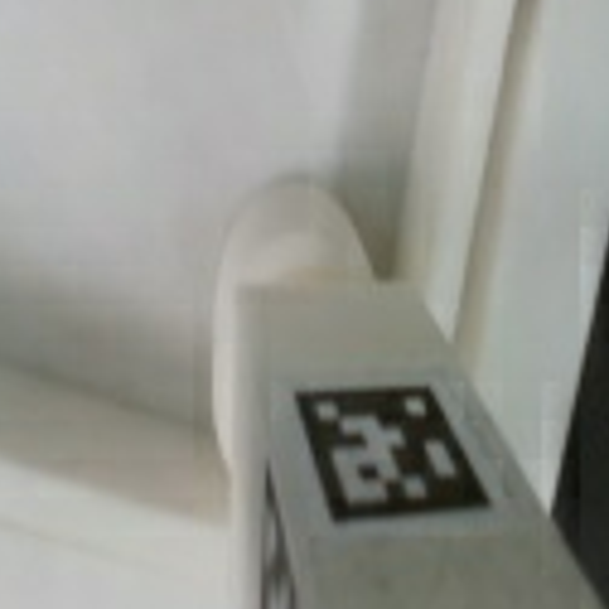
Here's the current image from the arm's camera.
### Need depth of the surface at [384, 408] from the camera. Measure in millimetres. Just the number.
104

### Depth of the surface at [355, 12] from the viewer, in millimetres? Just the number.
156

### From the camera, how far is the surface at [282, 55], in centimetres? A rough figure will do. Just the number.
16

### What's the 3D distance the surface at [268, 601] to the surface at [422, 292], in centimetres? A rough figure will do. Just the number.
5

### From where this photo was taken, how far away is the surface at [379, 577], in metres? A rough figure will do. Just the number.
0.08

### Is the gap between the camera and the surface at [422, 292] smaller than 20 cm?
Yes

